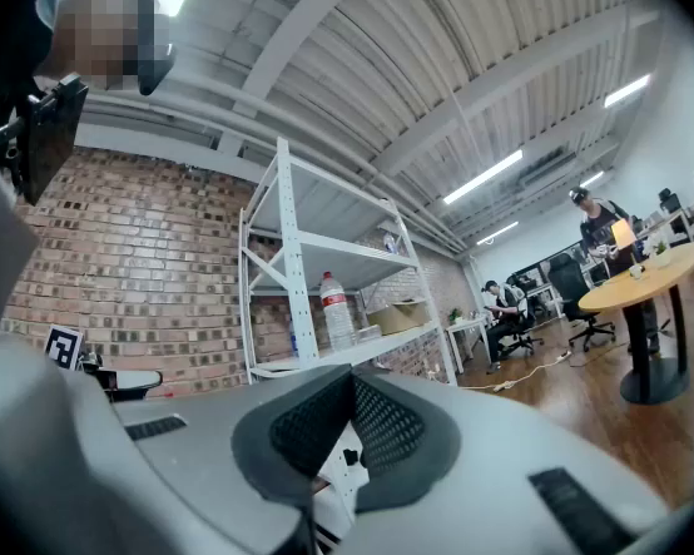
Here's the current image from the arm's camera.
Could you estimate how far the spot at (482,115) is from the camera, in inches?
62.7
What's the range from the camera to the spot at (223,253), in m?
1.033
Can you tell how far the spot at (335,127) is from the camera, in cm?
164.9
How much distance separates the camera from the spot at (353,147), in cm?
195.6
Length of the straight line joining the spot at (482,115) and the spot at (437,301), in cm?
290.8
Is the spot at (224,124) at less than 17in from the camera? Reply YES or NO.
NO
